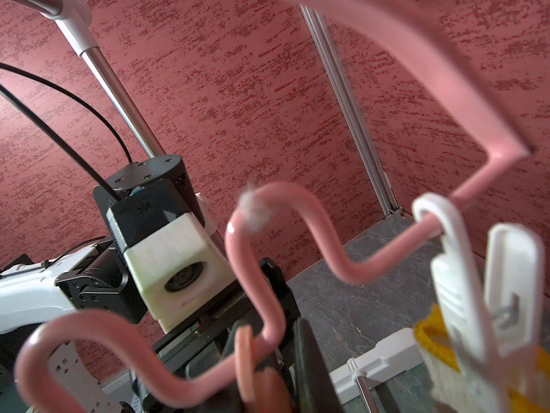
1. Left or right of the claw is the white end clip at pixel (496, 338)?
right
2. How far is the white end clip at pixel (496, 338) displaced vertically from the end effector's aim, in the end effector frame?
up by 0.015 m
3. What is the depth value of the white end clip at pixel (496, 338)?
0.079 m
